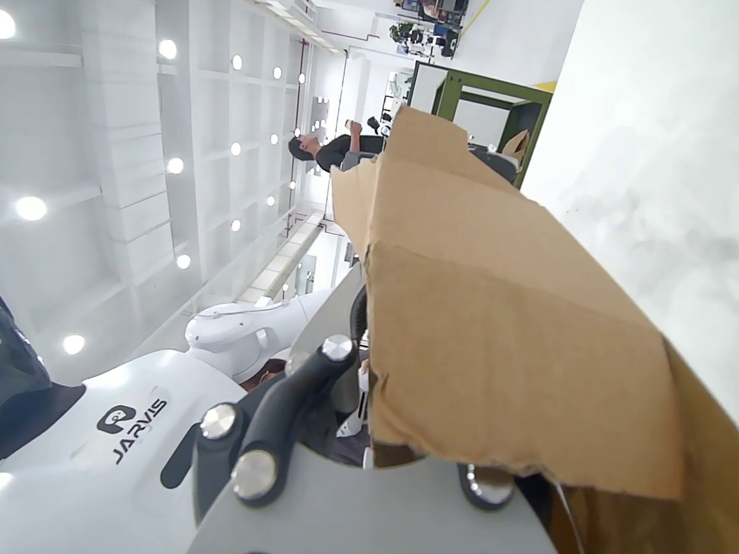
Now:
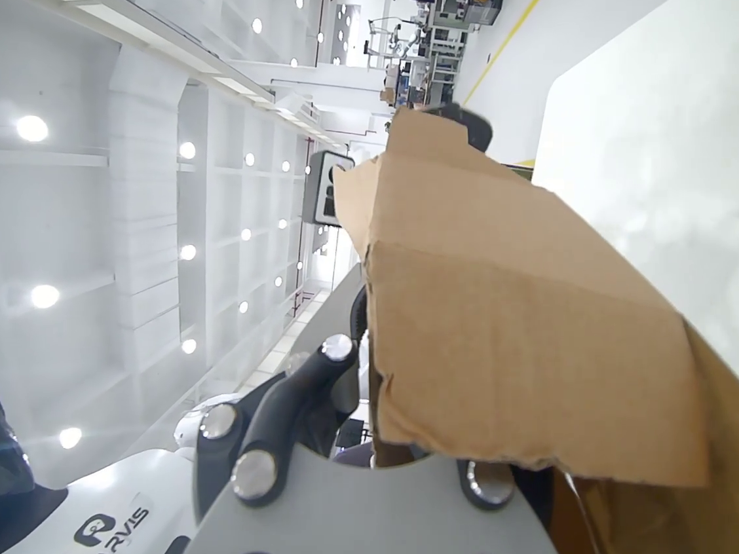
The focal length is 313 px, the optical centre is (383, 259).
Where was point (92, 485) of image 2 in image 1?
[108, 381]
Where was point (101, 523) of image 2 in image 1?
[122, 413]
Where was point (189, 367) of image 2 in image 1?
[184, 281]
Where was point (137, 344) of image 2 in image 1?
[131, 257]
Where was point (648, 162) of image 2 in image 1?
[682, 91]
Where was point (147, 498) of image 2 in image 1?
[164, 390]
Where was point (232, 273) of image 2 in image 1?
[223, 189]
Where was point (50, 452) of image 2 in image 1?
[56, 355]
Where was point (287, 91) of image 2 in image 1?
out of view
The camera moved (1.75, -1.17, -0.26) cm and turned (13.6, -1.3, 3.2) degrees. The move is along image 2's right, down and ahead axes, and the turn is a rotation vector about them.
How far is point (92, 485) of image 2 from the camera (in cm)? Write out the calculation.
Same point in image 1: (108, 381)
Lens distortion: too large to triangulate
Depth: about 32.0 cm
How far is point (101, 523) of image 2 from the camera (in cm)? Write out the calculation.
Same point in image 1: (122, 413)
Lens distortion: too large to triangulate
Depth: about 26.9 cm
